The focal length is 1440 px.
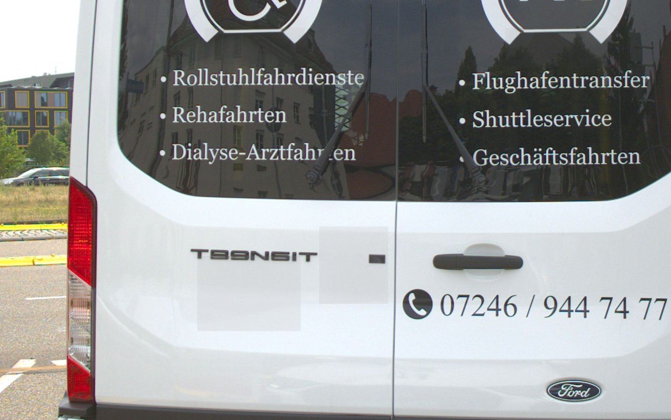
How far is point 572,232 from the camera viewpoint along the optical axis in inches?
150

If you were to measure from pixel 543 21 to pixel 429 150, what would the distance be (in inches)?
19.9

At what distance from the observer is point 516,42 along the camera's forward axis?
3776 mm

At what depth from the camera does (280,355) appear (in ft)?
12.7

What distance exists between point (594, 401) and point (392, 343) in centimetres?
55

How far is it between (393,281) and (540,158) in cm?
51

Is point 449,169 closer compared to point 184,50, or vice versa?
point 449,169

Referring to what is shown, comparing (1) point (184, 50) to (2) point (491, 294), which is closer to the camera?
(2) point (491, 294)

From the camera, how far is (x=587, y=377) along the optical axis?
3.76 meters

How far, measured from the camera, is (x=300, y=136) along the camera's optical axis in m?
3.87

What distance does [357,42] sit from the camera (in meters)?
3.92

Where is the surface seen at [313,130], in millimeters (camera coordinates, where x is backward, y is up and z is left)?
(-3824, 210, 58)

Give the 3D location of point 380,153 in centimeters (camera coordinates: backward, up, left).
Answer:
(-387, 15, -12)

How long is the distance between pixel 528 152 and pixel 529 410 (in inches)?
26.7

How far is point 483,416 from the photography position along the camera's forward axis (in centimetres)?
378

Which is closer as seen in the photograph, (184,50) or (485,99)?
(485,99)

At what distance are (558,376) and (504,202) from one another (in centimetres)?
47

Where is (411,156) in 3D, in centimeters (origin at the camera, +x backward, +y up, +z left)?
(-379, 14, -20)

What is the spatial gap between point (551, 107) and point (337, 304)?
77cm

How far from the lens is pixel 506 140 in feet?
12.5

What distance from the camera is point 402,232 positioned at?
3.85 m
